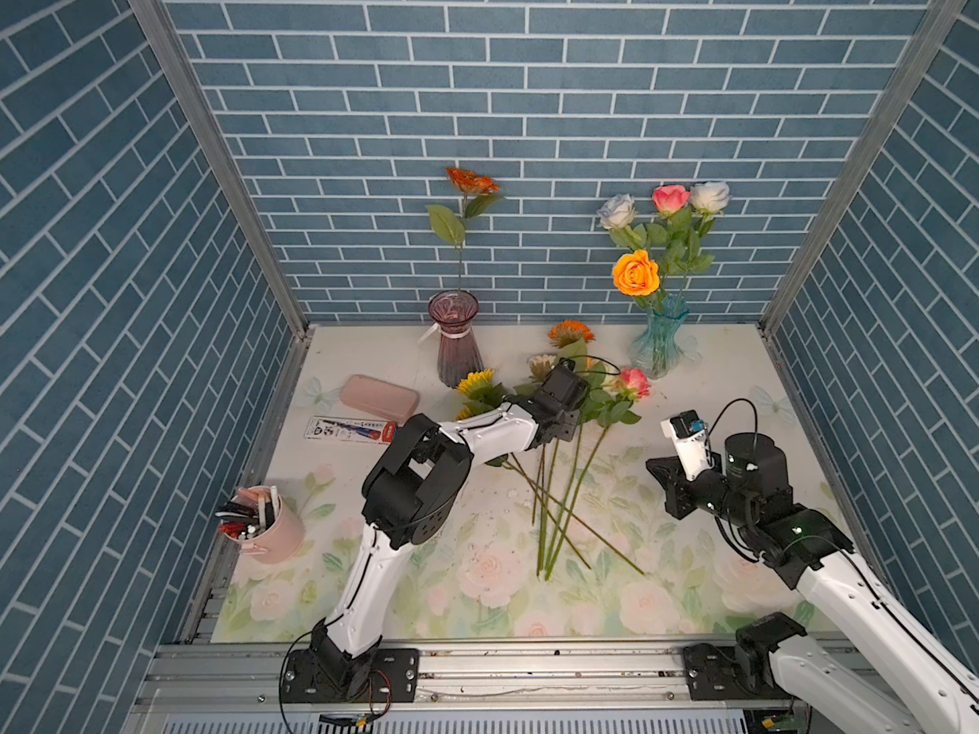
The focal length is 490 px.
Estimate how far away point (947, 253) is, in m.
0.764
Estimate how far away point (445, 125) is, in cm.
89.1
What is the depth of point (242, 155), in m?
0.934
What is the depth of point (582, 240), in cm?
107.4
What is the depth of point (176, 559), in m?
0.822
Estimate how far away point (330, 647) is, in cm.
64.3
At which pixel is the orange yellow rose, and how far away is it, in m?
(634, 273), 0.827 m
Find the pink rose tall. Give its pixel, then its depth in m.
(676, 238), 0.970 m
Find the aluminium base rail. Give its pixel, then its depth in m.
(477, 704), 0.733 m
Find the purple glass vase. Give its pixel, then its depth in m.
(455, 310), 1.011 m
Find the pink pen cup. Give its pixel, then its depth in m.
(265, 524), 0.823 m
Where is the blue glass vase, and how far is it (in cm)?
(656, 350), 108.3 cm
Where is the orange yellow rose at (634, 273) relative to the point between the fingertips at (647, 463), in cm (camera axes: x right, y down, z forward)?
-1.3, -31.2, 3.2
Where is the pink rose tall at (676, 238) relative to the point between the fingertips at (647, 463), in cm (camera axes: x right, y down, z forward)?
10.4, -40.8, 17.5
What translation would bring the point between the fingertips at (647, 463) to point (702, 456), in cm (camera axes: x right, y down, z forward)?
4.9, -3.1, -10.5
